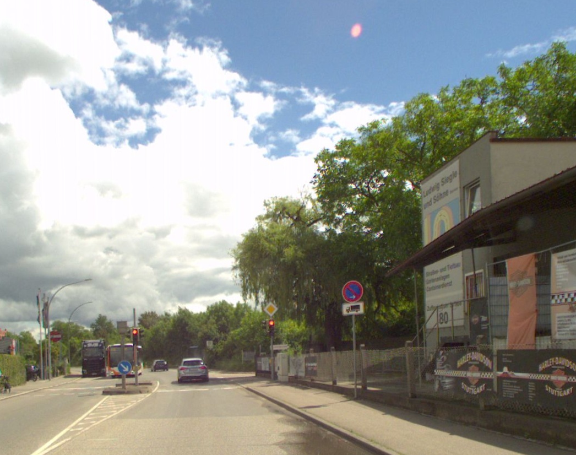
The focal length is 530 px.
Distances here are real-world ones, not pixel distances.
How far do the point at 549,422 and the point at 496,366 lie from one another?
1.48 meters

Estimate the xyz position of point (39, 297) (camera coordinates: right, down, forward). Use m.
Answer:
(-22.06, 5.80, 44.65)

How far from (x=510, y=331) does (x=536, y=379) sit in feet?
8.45

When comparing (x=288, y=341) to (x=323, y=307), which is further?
(x=288, y=341)

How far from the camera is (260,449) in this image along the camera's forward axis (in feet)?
26.3

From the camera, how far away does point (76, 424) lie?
1117 cm

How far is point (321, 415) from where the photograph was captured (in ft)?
38.3

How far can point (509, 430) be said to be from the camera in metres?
8.50

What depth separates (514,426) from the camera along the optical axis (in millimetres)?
8389

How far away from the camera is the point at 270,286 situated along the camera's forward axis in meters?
32.4

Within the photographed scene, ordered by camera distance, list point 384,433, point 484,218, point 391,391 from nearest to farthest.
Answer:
point 384,433, point 484,218, point 391,391

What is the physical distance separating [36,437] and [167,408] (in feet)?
19.8

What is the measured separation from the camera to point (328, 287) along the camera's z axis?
32.8 m

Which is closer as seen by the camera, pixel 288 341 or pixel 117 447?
pixel 117 447

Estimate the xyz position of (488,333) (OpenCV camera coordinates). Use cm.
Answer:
(394, 215, 1126)

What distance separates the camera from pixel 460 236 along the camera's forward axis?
53.1 feet

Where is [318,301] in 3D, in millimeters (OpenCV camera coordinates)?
(1933, 5173, 38330)

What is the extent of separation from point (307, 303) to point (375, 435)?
2950cm

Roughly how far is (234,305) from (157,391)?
4773 cm

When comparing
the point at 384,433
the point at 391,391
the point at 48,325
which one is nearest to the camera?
the point at 384,433

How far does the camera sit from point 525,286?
33.7 ft

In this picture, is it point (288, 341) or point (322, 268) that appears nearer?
point (322, 268)

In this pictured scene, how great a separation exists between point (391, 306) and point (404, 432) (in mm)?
29727
